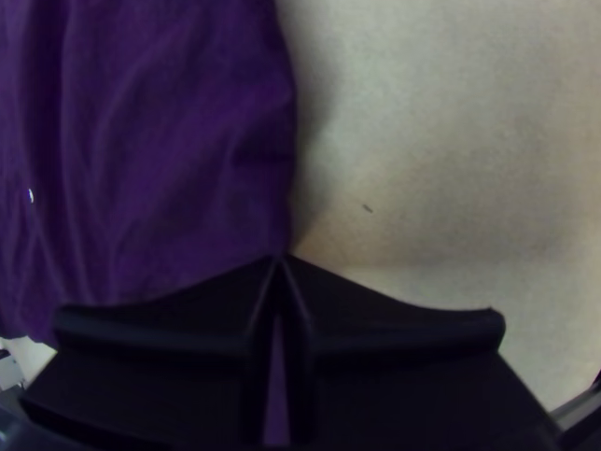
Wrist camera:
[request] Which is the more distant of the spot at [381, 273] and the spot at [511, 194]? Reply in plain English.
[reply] I'd go with the spot at [381, 273].
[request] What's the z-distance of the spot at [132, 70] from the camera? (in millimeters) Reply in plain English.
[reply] Depth: 112 mm.
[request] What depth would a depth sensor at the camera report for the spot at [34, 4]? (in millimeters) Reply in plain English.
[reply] 113 mm or so.
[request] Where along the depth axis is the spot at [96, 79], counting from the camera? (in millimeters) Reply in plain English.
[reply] Looks like 121 mm.
